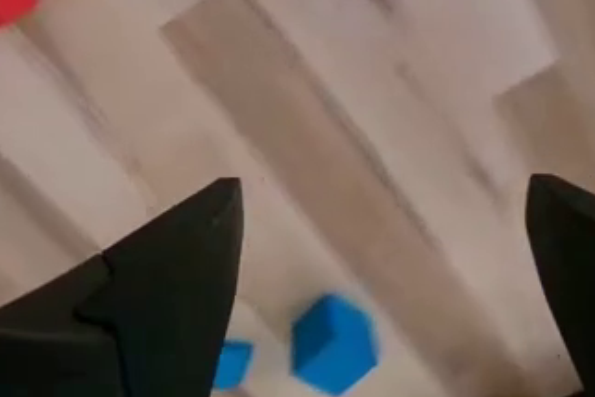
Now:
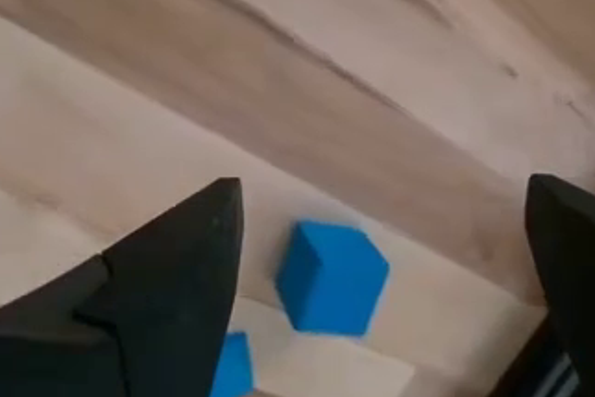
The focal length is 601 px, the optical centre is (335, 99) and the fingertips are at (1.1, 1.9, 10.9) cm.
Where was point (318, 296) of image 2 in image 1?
[321, 360]
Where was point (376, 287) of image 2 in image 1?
[365, 368]
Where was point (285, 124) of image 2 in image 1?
[353, 228]
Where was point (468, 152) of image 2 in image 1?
[474, 298]
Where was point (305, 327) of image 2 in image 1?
[300, 374]
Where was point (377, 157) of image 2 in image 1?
[408, 276]
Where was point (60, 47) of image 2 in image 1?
[234, 121]
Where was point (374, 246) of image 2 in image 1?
[377, 335]
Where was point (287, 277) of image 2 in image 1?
[302, 331]
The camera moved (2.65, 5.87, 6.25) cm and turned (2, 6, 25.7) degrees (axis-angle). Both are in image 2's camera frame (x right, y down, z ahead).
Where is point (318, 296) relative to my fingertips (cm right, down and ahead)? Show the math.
Match in image 1: (321, 360)
Lens distortion: small
Corrected for the turn = (321, 360) rotated by (-2, -6, -25.7) degrees = (380, 378)
Disparity in y = 378 − 296 = 82 px
Pixels from centre = 378 − 99 = 279 px
Depth = (focal length × move down − pixels from centre × move ahead) / disparity = (601 × 5.87 − 279 × 6.25) / 82 = (3527.87 − 1743.75) / 82 = 1784.12 / 82 = 21.8 cm
Right of the camera = (x − centre x) × depth / focal length = (318 − 335) × 21.8 / 601 = -0.6 cm
Down from the camera = (y − centre y) × depth / focal length = (296 − 99) × 21.8 / 601 = 7.1 cm
From the fingertips = (right, down, depth) − fingertips = (-0.6, 7.1, 21.8) − (1.1, 1.9, 10.9) = (-1.7, 5.2, 10.9) cm
Between the fingers? no
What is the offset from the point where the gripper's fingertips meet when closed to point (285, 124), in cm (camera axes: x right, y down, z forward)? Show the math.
Match in image 1: (353, 228)
Lens distortion: small
Corrected for the turn = (353, 228) rotated by (-2, -6, -25.7) degrees = (351, 242)
Disparity in y = 242 − 124 = 118 px
Pixels from centre = 242 − 99 = 143 px
Depth = (focal length × move down − pixels from centre × move ahead) / disparity = (601 × 5.87 − 143 × 6.25) / 118 = (3527.87 − 893.75) / 118 = 2634.12 / 118 = 22.3 cm
Right of the camera = (x − centre x) × depth / focal length = (285 − 335) × 22.3 / 601 = -1.9 cm
Down from the camera = (y − centre y) × depth / focal length = (124 − 99) × 22.3 / 601 = 0.9 cm
From the fingertips = (right, down, depth) − fingertips = (-1.9, 0.9, 22.3) − (1.1, 1.9, 10.9) = (-3.0, -1.0, 11.4) cm
Between the fingers? no
